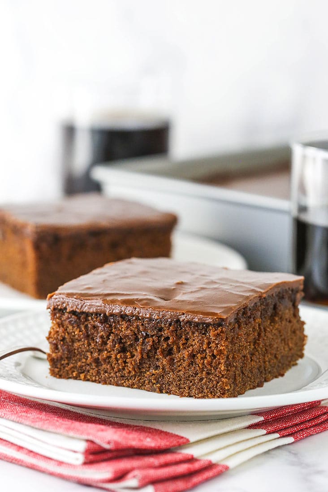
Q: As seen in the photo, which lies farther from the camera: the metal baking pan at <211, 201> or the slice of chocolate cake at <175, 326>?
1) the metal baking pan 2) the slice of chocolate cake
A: 1
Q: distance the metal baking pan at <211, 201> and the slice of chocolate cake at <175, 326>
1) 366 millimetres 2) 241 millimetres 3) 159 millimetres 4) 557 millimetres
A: 2
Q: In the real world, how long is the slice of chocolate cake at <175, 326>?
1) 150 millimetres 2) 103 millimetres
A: 2
